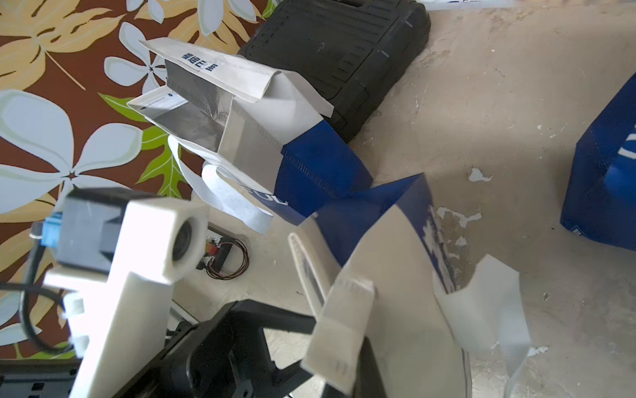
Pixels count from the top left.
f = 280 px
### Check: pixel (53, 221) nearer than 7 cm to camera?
No.

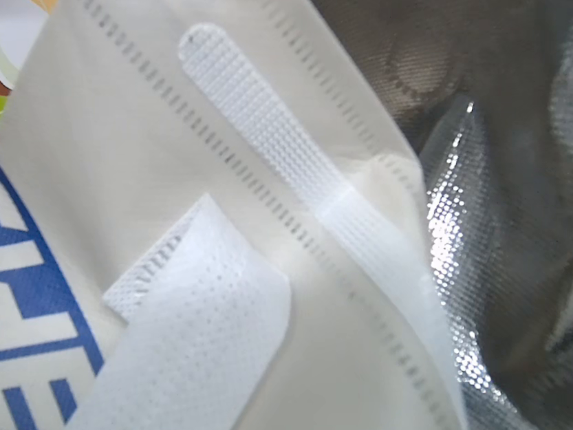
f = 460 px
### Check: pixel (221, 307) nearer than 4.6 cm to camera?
No.

